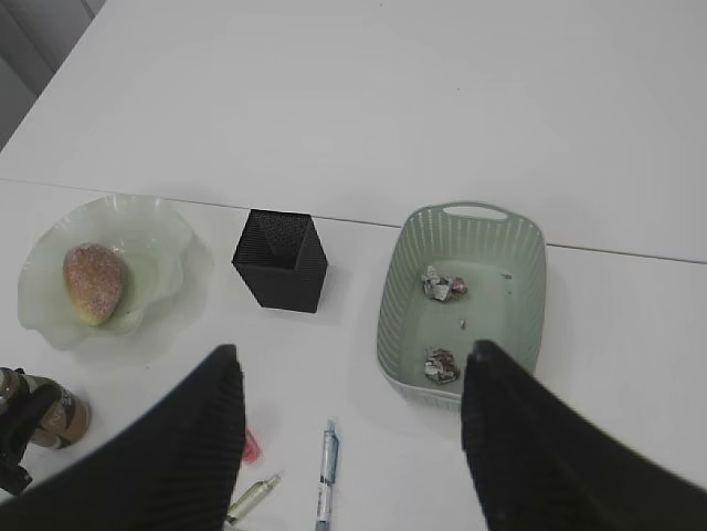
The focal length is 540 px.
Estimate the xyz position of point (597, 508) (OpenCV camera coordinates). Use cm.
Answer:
(2.7, 3.0, 6.2)

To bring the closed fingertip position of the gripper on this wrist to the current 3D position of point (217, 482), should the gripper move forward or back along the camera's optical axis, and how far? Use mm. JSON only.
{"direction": "back", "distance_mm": 25}

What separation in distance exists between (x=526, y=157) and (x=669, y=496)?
709 mm

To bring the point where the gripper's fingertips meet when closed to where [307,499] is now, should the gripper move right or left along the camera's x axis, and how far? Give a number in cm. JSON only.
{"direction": "left", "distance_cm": 4.7}

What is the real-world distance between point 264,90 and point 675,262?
25.17 inches

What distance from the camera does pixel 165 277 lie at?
27.85 inches

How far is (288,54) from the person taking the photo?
928mm

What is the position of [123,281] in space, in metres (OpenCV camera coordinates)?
(-0.298, 0.048, 0.698)

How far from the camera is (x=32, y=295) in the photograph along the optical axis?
0.67m

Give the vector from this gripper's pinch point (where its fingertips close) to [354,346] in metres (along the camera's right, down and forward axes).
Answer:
(-0.001, 0.093, 0.504)

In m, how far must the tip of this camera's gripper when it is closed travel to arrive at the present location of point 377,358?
0.40

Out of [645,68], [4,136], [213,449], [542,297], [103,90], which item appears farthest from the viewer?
[4,136]

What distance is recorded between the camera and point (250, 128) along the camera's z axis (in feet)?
2.78

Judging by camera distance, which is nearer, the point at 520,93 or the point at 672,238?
the point at 672,238

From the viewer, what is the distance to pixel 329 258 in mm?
696

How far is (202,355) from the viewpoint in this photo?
649 mm

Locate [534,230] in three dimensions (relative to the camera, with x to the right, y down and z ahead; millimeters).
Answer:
(189, -14, 576)

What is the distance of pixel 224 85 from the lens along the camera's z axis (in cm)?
91.0

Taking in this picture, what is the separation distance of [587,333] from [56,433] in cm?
57.5

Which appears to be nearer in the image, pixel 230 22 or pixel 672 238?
pixel 672 238

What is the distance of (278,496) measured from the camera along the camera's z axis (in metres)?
0.55

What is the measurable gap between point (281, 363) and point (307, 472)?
12.5cm

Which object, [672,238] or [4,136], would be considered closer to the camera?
[672,238]

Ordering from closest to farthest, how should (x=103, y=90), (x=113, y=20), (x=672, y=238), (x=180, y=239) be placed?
(x=672, y=238)
(x=180, y=239)
(x=103, y=90)
(x=113, y=20)

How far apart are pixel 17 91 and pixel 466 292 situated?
1.56m

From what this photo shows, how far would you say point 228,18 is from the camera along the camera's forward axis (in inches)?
39.83

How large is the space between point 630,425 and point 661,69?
51.7 cm
